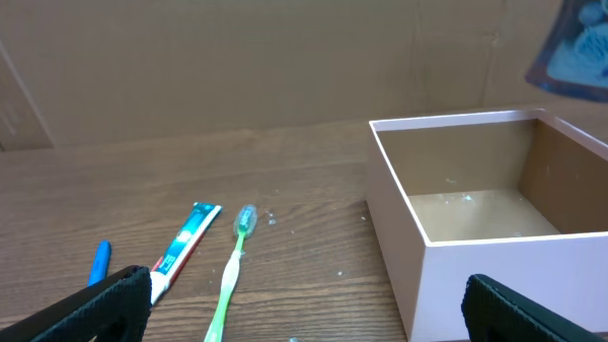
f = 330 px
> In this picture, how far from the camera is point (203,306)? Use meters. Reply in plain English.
From where the picture was taken, point (203,306) is about 0.287 meters away.
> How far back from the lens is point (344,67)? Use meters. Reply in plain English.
Measured from the camera, point (344,67) is 0.571 meters away.
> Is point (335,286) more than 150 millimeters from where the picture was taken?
Yep.
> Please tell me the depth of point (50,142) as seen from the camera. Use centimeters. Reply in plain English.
From where the picture was taken, point (50,142) is about 61.1 centimeters away.
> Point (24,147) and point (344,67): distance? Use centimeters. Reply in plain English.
The real-world distance between point (24,147) and point (344,67) is approximately 61.2 centimeters.
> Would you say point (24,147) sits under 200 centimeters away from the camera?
Yep.
